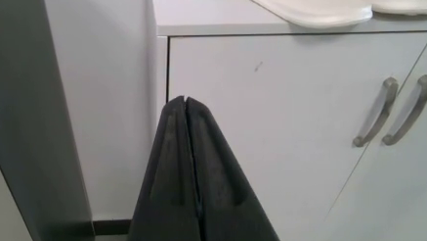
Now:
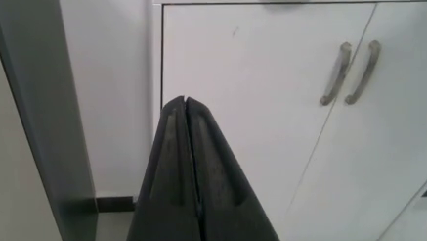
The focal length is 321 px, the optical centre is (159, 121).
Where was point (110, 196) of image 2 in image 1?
[109, 219]
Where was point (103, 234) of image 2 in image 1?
out of view
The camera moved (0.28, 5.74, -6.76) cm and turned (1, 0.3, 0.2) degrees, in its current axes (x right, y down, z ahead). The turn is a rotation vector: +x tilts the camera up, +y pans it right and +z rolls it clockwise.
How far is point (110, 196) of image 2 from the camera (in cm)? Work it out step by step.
Match in image 1: (109, 219)
Lens distortion: small
Without the rotation = (109, 219) rotated by (-1, -0.3, -0.2) degrees = (107, 225)
Disparity in y = 225 - 196 = 29 px
Pixels from centre = 225 - 121 = 104 px
Depth = (focal length * move down - pixels from centre * move ahead) / disparity = (321 * 5.74 - 104 * (-6.76)) / 29 = (1842.54 - (-703.04)) / 29 = 2545.58 / 29 = 87.8 cm
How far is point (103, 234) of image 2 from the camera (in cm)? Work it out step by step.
Match in image 1: out of view, so can't triangulate
Estimated depth ≈ 85.3 cm
